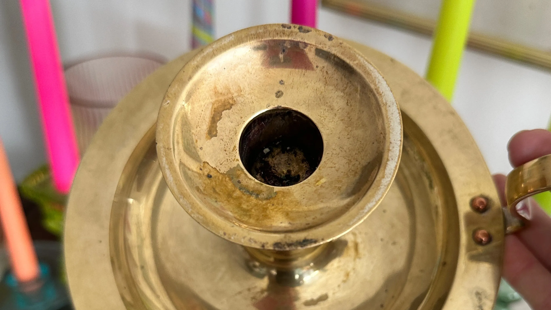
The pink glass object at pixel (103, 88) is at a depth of four hundred sixty-one millimetres.
